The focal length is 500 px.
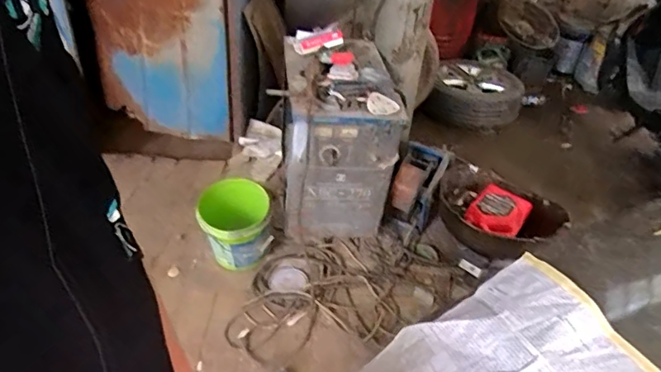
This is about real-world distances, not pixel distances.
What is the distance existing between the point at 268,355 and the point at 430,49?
165.1cm

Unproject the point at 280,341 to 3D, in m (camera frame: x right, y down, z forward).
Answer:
(-0.164, 0.512, 1.654)

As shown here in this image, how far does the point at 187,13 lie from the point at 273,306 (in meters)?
1.276

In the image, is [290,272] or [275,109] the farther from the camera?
[275,109]

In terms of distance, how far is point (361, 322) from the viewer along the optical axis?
5.577 feet

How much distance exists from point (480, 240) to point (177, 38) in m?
1.505

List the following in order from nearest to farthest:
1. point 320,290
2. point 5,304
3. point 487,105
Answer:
point 5,304 < point 320,290 < point 487,105

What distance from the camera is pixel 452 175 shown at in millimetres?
2208

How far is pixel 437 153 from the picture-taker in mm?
2054

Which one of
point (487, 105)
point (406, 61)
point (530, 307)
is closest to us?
point (530, 307)

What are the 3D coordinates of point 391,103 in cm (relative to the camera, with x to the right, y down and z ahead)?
(20.1, -27.2, 166.9)

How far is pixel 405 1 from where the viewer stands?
1900 mm

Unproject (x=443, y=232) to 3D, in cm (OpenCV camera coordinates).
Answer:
(45.2, 18.7, 202.0)

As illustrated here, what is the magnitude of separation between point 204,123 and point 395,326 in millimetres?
1271

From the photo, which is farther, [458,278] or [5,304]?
[458,278]

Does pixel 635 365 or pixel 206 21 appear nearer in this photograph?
pixel 635 365

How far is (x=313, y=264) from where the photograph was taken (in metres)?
1.871

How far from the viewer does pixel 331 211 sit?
1870 millimetres

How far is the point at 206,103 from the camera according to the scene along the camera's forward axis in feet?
7.504

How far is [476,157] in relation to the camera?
2.740 m

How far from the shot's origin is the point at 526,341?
530 millimetres

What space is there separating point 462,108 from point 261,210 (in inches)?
59.24

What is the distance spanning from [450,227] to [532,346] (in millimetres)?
1457
